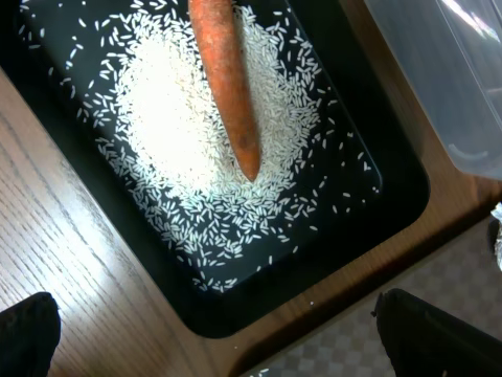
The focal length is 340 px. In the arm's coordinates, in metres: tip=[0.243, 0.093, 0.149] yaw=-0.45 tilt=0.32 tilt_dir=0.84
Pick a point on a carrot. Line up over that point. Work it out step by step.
Carrot: at (209, 26)
Going straight down, the gripper lands at: (195, 204)
Gap right in the image ≈ 0.007 m
Gap up in the image ≈ 0.114 m
Image right, in the arm's axes = (cos(yaw), sin(yaw)) = (cos(-0.45), sin(-0.45)) = (0.900, -0.435)
Image up, in the arm's axes = (-sin(yaw), cos(yaw)) = (0.435, 0.900)
Move = gap right × image right + gap up × image up = 0.007 × (0.900, -0.435) + 0.114 × (0.435, 0.900) = (0.056, 0.100) m
Goal = tip + move = (0.243, 0.093) + (0.056, 0.100) = (0.299, 0.193) m
Distance to move = √(0.056² + 0.100²) = 0.115 m
Lined up to begin with (within 0.02 m)? 0.115 ≥ 0.02, so no
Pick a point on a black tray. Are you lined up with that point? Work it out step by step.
Black tray: at (217, 313)
Going straight down, the gripper lands at: (195, 204)
Gap right in the image ≈ 0.015 m
Gap up in the image ≈ -0.080 m
Image right, in the arm's axes = (cos(yaw), sin(yaw)) = (cos(-0.45), sin(-0.45)) = (0.900, -0.435)
Image up, in the arm's axes = (-sin(yaw), cos(yaw)) = (0.435, 0.900)
Move = gap right × image right + gap up × image up = 0.015 × (0.900, -0.435) + (-0.080) × (0.435, 0.900) = (-0.021, -0.079) m
Goal = tip + move = (0.243, 0.093) + (-0.021, -0.079) = (0.222, 0.014) m
Distance to move = √((-0.021)² + (-0.079)²) = 0.082 m
Lined up (within 0.02 m)? 0.082 ≥ 0.02, so no
